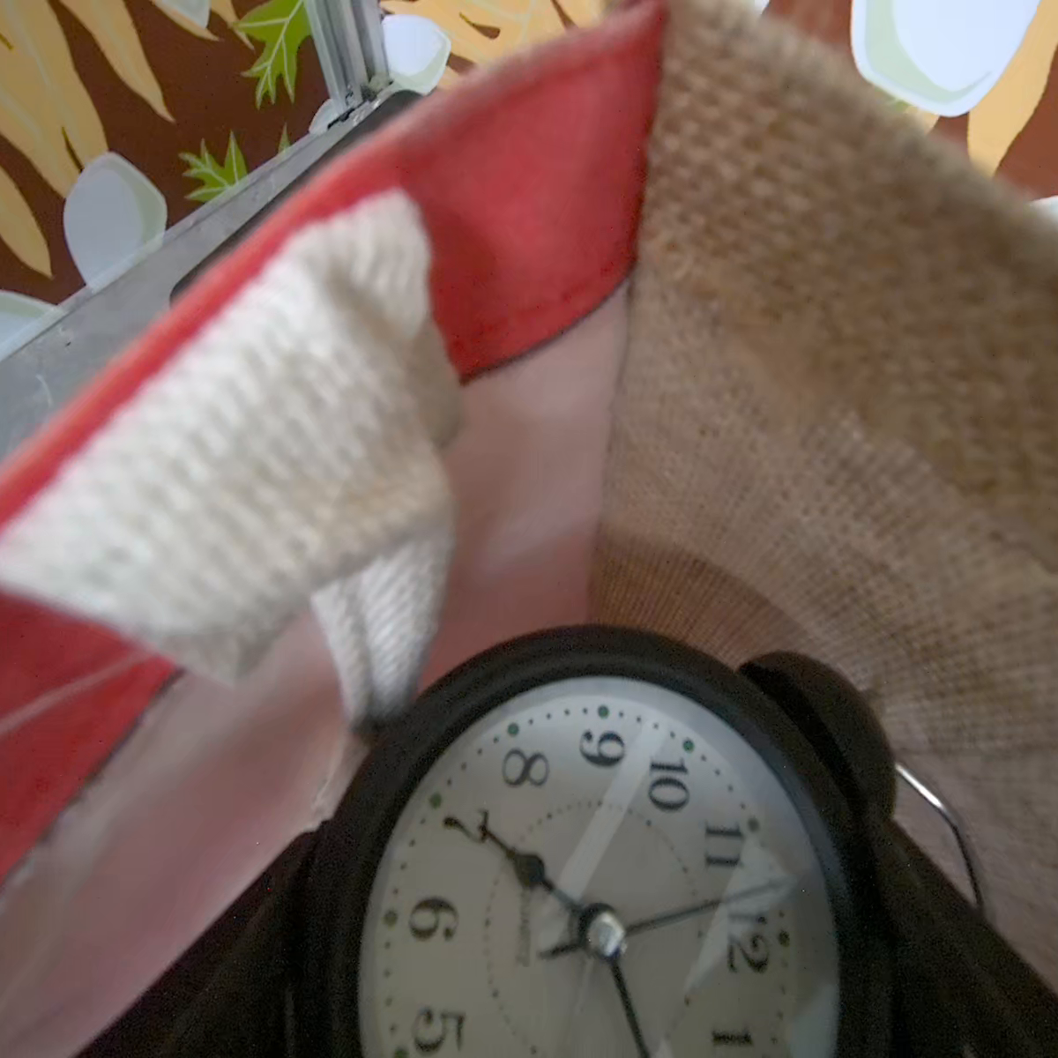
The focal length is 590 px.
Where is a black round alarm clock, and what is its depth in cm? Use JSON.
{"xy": [592, 865], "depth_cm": 8.6}
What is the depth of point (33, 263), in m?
0.373
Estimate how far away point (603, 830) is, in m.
0.087
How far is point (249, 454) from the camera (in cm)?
4.4
